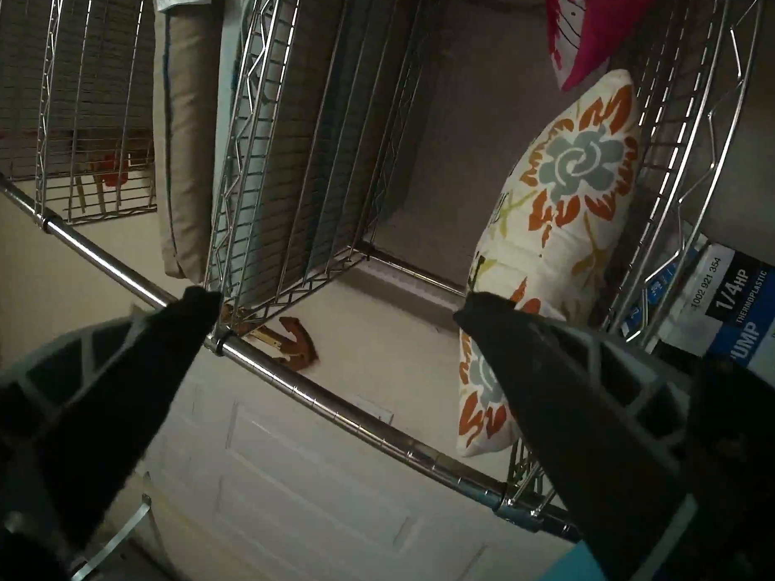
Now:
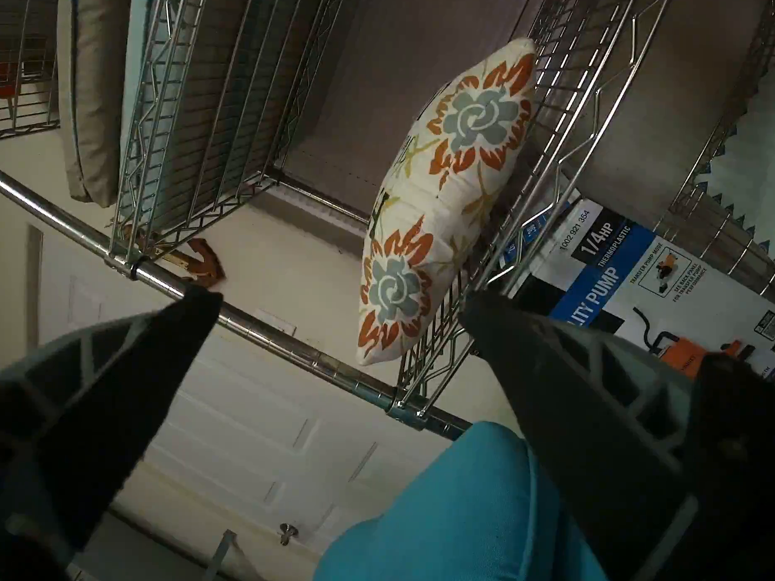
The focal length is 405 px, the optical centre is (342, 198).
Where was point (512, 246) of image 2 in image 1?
[636, 309]
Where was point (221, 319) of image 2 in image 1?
[308, 398]
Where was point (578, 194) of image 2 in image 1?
[705, 239]
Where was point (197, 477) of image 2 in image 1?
[287, 572]
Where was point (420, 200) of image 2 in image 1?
[521, 261]
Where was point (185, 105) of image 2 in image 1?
[271, 179]
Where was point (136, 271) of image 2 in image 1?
[222, 346]
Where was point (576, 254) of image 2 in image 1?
[711, 311]
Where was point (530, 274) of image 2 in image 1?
[659, 340]
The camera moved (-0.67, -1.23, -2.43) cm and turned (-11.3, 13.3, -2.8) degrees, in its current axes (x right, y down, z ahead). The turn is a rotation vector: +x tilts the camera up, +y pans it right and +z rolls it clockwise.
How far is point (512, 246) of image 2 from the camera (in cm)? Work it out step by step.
Match in image 1: (636, 309)
Lens distortion: too large to triangulate
Depth ≈ 38.6 cm
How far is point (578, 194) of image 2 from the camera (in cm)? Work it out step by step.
Match in image 1: (705, 239)
Lens distortion: too large to triangulate
Depth ≈ 34.7 cm
